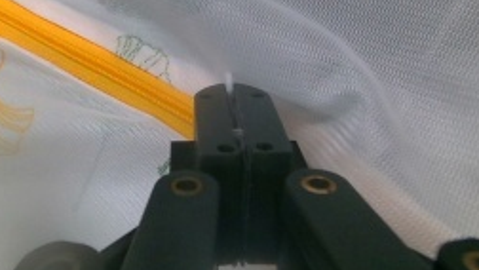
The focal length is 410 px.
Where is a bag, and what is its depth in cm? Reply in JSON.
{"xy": [33, 50], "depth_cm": 15.0}
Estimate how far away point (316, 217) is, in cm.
6.3
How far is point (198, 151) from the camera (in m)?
0.080
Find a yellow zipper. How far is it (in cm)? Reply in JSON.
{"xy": [75, 54], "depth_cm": 14.3}
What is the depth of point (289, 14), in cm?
11.0
